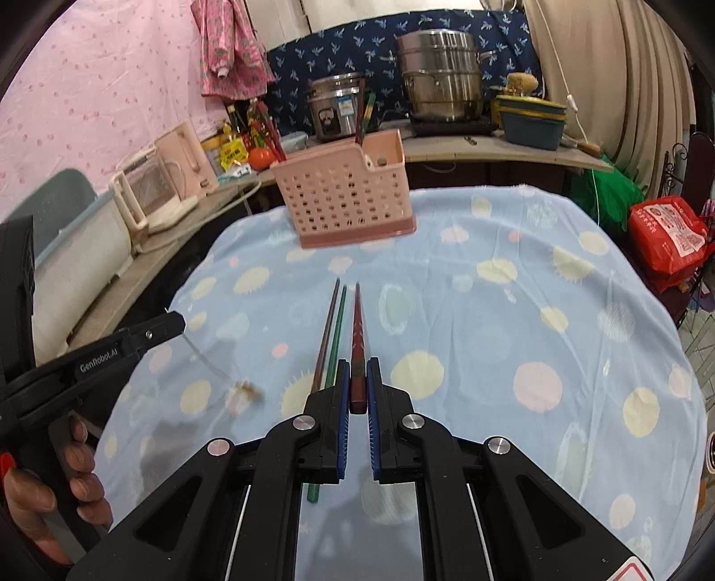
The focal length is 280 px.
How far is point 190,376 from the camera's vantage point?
11.23 inches

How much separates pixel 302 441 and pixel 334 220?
365 mm

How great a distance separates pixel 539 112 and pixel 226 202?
2.841ft

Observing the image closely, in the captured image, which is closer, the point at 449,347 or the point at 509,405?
the point at 509,405

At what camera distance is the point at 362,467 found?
184mm

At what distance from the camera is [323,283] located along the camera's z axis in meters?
0.355

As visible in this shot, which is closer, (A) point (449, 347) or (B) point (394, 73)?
(A) point (449, 347)

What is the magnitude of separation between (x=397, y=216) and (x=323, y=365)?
0.789ft

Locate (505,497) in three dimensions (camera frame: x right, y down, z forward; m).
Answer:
(0.034, 0.046, 0.046)

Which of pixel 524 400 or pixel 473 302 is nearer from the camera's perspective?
pixel 524 400

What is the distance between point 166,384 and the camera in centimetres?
28.0

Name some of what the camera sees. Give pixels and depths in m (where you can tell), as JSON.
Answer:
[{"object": "rice cooker", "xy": [335, 108], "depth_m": 0.800}, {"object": "red bag", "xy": [665, 242]}, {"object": "dark red chopstick", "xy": [358, 331]}, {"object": "steel pot", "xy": [442, 81], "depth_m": 0.605}, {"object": "green chopstick", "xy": [335, 339], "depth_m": 0.284}]

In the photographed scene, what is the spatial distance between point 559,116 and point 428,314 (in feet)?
2.348

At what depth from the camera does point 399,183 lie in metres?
0.353

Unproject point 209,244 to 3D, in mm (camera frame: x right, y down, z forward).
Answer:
(-457, -170, 745)

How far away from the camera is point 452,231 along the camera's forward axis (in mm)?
378

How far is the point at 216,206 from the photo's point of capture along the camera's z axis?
23.11 inches

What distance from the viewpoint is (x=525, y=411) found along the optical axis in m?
0.179
